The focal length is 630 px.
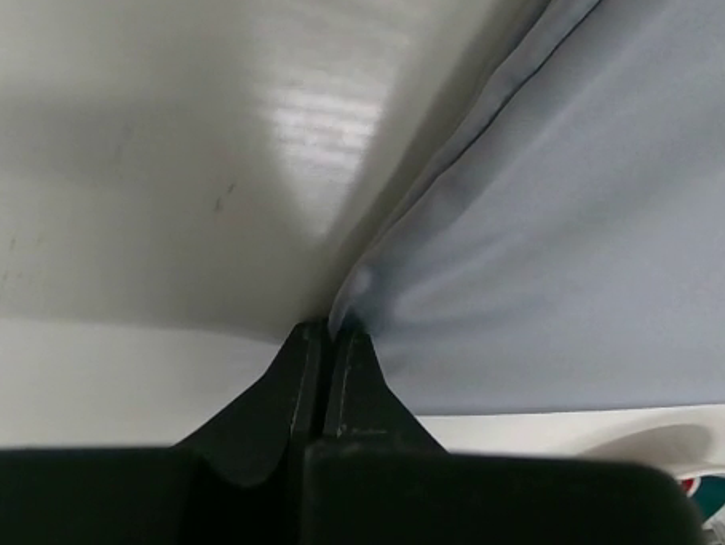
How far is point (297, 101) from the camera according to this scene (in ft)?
0.339

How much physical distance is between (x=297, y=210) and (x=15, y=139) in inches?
1.93

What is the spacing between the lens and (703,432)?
0.320m

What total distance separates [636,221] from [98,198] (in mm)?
128

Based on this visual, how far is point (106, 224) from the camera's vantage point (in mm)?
107

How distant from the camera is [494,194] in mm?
132

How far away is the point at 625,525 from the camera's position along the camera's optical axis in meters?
0.032

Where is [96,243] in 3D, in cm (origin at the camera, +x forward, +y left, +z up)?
(11.0, 4.7, 0.5)

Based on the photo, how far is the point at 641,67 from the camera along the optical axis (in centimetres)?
12.3

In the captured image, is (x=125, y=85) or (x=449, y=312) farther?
(x=449, y=312)

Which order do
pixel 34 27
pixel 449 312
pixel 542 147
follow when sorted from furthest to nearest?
pixel 449 312
pixel 542 147
pixel 34 27

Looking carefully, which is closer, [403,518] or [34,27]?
[403,518]

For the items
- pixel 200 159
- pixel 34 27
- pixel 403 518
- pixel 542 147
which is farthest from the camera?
pixel 542 147

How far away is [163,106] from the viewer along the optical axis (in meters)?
0.096

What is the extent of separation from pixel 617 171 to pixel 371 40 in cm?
7.4

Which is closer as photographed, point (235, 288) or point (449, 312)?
point (235, 288)

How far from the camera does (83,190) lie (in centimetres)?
10.1

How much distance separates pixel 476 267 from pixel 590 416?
13.2cm

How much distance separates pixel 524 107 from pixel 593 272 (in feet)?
0.225

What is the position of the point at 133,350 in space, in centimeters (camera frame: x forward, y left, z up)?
(13.3, 4.9, -1.7)

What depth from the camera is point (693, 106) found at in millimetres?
137

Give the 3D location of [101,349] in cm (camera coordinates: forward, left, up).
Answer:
(12.9, 5.4, -1.6)

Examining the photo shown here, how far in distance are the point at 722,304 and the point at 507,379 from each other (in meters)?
0.084
